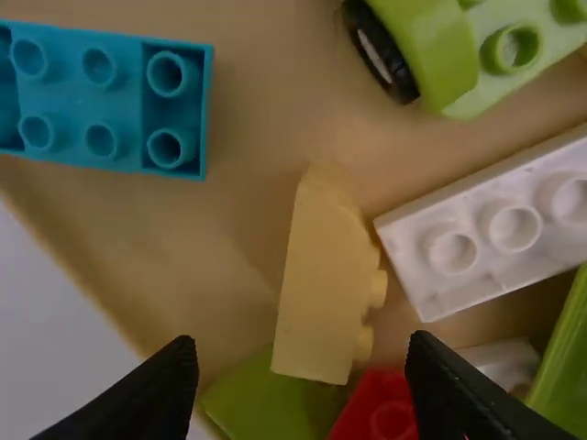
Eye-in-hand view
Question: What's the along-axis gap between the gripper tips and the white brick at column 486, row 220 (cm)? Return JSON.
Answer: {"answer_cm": 1.5}

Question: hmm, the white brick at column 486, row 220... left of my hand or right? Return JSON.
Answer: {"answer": "right"}

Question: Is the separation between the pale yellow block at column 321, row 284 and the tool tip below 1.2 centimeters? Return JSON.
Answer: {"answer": false}

